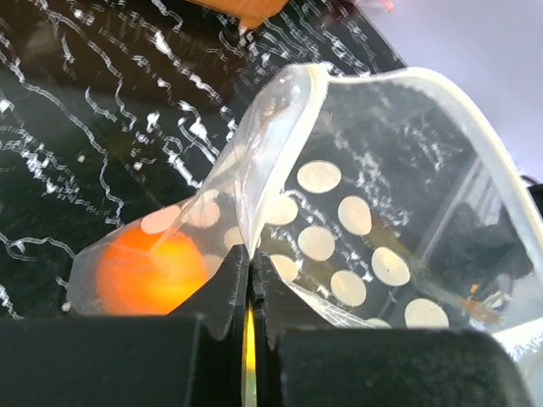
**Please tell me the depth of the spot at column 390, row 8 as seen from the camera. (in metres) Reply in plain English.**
Looks like 0.685 m.

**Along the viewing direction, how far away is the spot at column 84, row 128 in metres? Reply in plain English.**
Around 0.337 m.

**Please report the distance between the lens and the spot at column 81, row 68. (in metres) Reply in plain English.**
Depth: 0.357 m.

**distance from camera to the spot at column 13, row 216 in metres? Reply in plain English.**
Its depth is about 0.284 m.

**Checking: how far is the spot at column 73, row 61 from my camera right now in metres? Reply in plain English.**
I'd say 0.355 m.

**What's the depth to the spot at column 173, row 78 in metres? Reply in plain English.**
Maybe 0.407 m.

